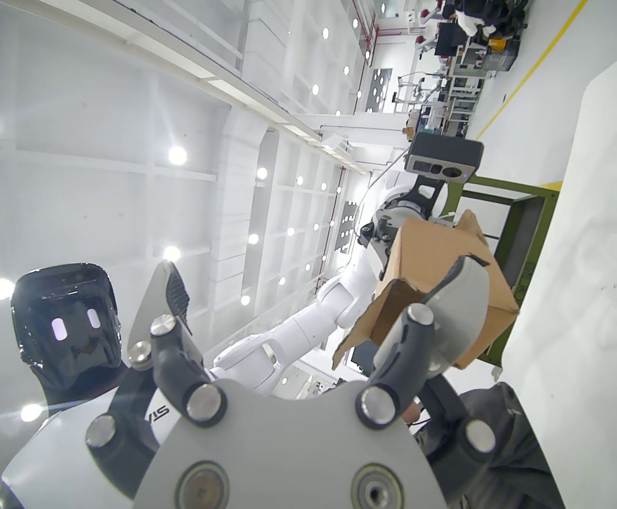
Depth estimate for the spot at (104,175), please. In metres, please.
It's 3.488 m away.
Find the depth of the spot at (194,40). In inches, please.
The spot at (194,40) sits about 133.1 in away.
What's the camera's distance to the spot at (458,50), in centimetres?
Depth: 290.6 cm.
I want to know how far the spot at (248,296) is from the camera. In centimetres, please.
It's about 571.8 cm away.
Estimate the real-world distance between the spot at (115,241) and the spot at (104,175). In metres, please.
Somewhere around 1.072 m.
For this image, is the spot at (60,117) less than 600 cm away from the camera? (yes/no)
Yes
